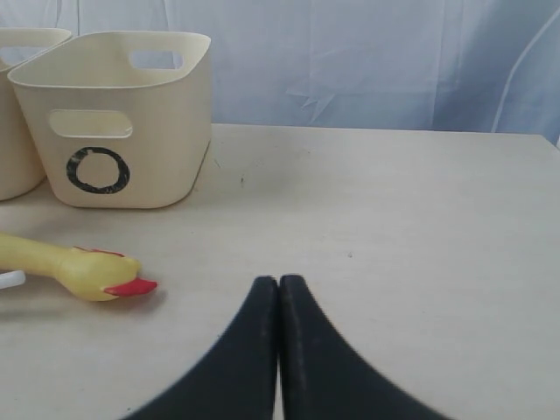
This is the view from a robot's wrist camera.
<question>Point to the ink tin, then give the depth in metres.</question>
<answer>Not found</answer>
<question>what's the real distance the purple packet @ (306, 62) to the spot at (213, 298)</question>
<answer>No purple packet in this image</answer>
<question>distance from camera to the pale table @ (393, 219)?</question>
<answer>0.477m</answer>
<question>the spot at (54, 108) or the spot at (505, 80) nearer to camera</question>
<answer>The spot at (54, 108)</answer>
